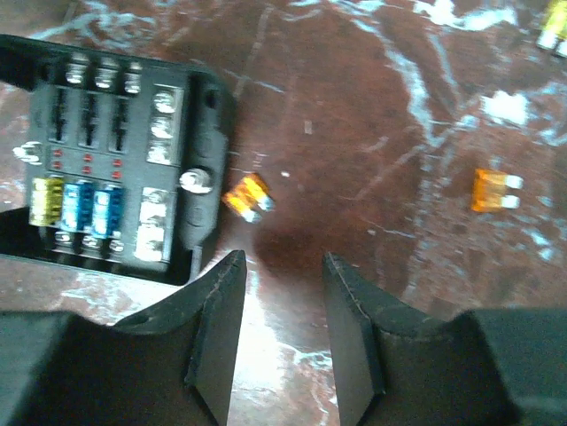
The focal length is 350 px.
Estimate how far from the lens the point at (261, 283) is.

Its depth is about 0.169 m.

Give the depth of the fuse box @ (116, 160) relative to the camera.

Maybe 0.138 m.

does the point at (553, 130) sit closer to the lens than the point at (391, 308) does

No.

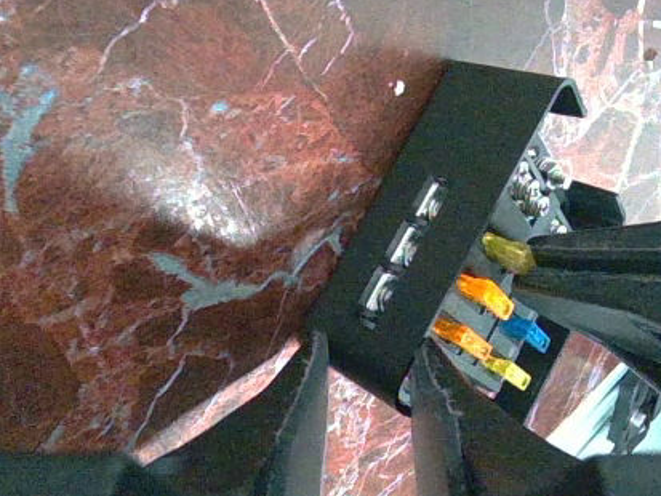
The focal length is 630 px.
Estimate how far from the lens the point at (204, 23) is.

Its depth is about 0.111 m.

Give the depth of the fuse box @ (452, 216) relative to the camera.

Maybe 0.143 m.

does the point at (244, 176) sit closer to the lens than the point at (544, 429) does

Yes.

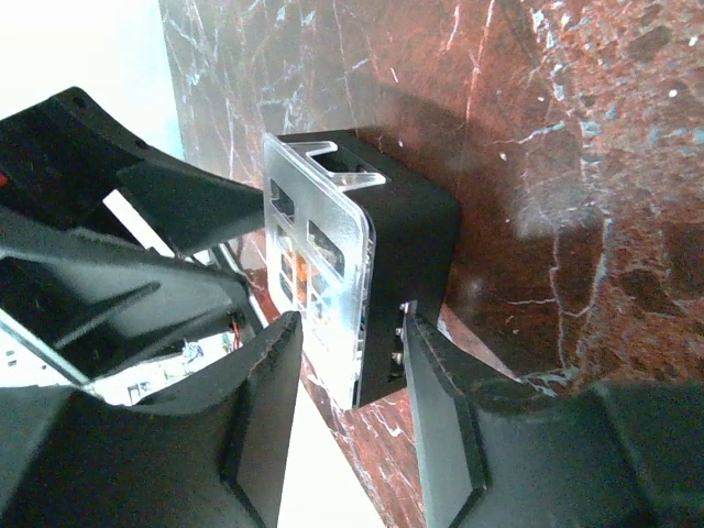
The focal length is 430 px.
Estimate how far from the lens the point at (358, 461) is.

Its depth is about 0.276 m.

Give the depth of the fuse box @ (380, 253) relative to the camera.

Maybe 0.125 m.

does the lid @ (319, 237) sit closer to the lens than the point at (210, 138) does

Yes.

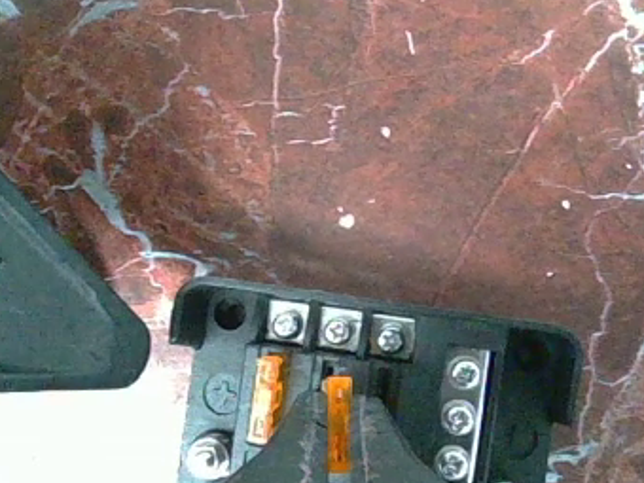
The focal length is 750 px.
Estimate how far from the lens the orange fuse @ (341, 421) is.

Its depth is about 0.125 m.

Give the depth of the point at (116, 84) relative to the camera.

Maybe 0.204 m.

does the point at (317, 404) sit closer to the lens than the point at (133, 93) does

Yes.

